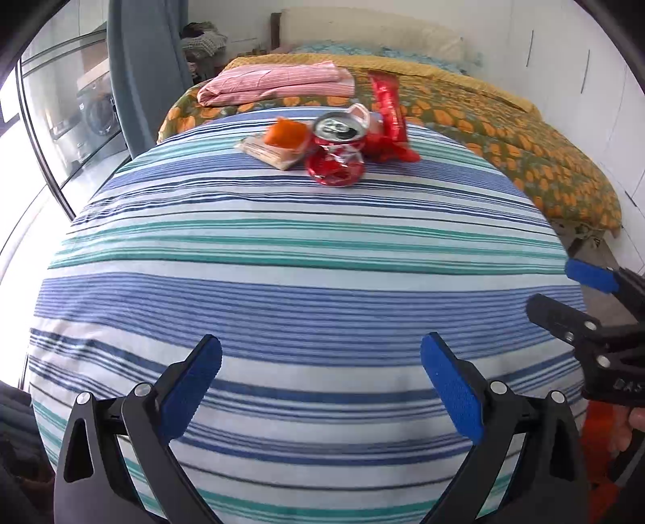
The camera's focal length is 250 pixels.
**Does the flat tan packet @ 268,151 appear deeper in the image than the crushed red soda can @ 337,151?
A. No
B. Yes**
B. Yes

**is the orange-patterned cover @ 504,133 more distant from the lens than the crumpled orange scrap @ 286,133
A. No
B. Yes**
B. Yes

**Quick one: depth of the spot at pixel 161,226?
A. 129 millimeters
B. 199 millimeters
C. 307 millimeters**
B. 199 millimeters

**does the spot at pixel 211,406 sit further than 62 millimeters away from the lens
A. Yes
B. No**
A. Yes

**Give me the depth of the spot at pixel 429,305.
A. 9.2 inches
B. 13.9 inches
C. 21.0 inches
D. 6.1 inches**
D. 6.1 inches

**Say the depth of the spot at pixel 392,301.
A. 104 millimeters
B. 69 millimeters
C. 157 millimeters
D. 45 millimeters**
C. 157 millimeters

